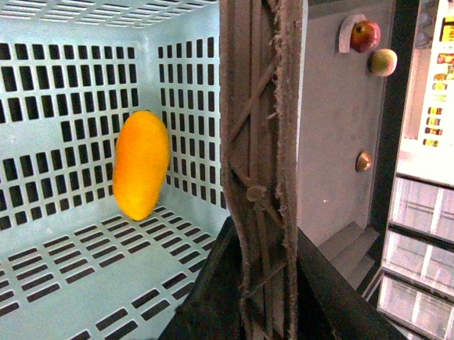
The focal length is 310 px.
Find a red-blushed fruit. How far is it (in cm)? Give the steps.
Pixel: (365, 35)
Opposite edges: (365, 20), (365, 51)
Span in pixels = 51 - 20 = 31 px
Actual span ~ 7.6 cm
Distance from the camera = focal length * actual span / span in pixels = 310 * 7.6 / 31 = 76.0 cm
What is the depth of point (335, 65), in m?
0.806
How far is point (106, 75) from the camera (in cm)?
31.6
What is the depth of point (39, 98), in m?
0.285
